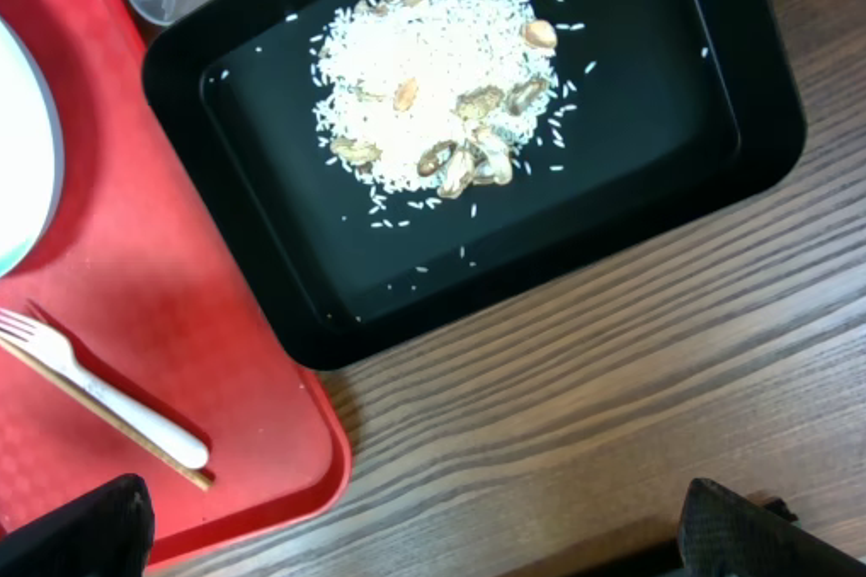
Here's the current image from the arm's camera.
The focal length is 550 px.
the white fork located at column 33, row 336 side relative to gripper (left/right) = Left.
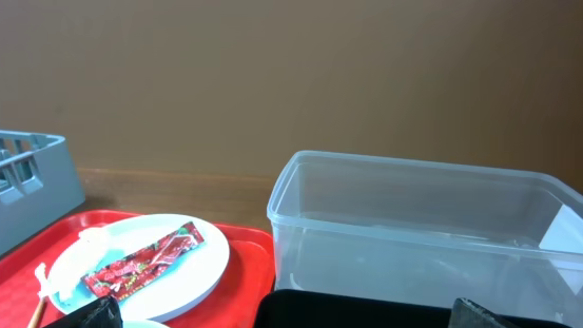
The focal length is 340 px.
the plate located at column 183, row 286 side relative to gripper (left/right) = Left.
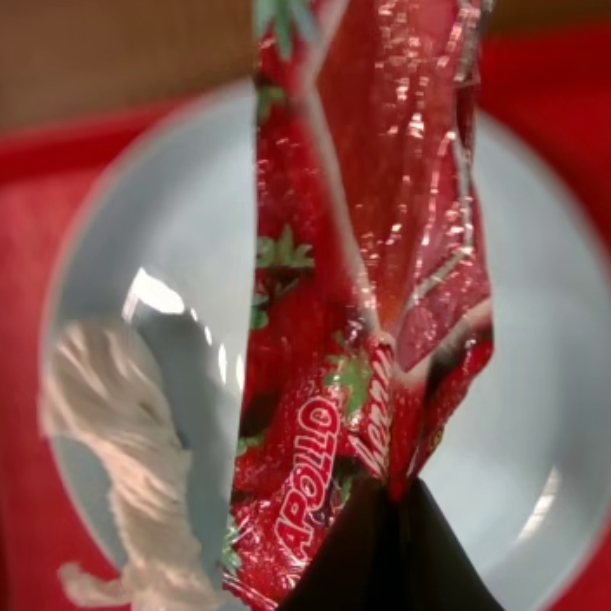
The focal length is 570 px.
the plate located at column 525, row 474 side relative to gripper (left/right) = Right.
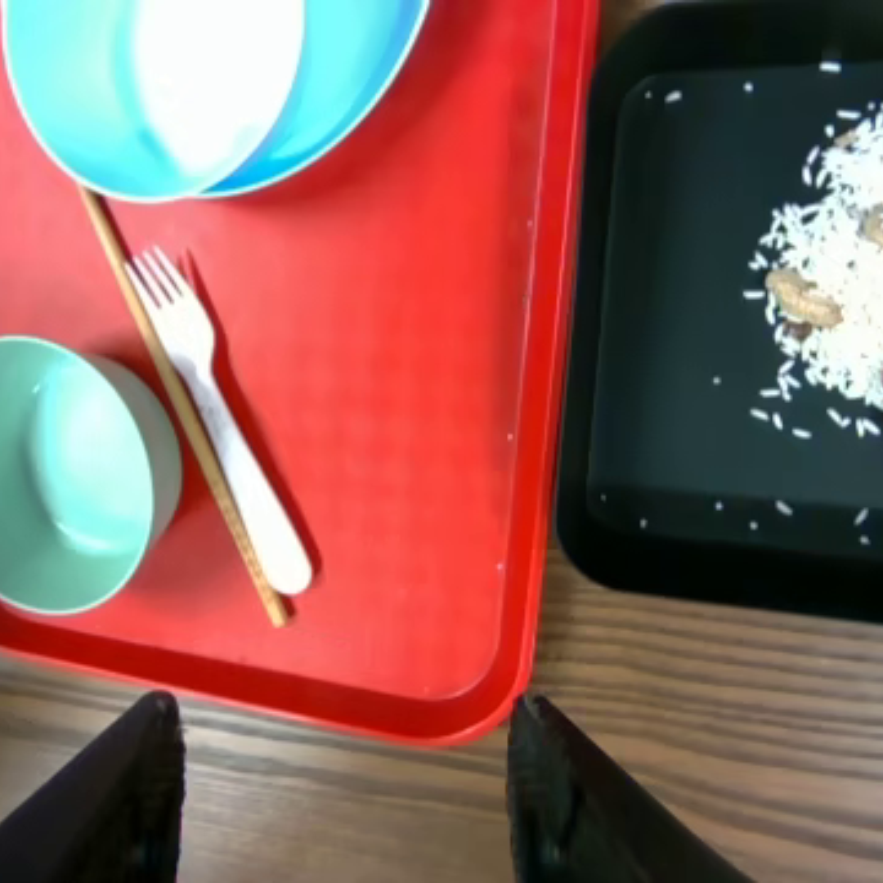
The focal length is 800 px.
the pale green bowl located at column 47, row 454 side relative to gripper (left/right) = Left.
